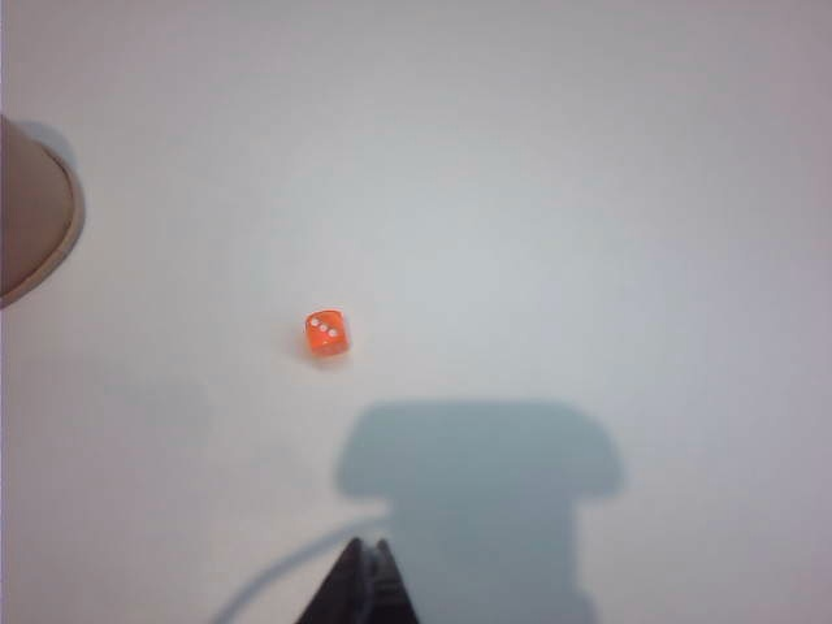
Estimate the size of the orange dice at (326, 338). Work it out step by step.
Actual span: about 1.5 cm
Endpoints: (322, 311), (329, 354)
Apparent span = sqrt((329 - 322)^2 + (354 - 311)^2) = 44 px
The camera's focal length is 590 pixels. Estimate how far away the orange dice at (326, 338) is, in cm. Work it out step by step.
Depth = focal length * actual span / apparent span = 590 * 1.5 / 44 = 20.1 cm
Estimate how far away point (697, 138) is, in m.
0.230
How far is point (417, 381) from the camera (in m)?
0.195
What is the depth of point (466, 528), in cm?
17.9
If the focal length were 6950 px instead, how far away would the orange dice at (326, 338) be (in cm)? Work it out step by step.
Depth = focal length * actual span / apparent span = 6950 * 1.5 / 44 = 236.9 cm
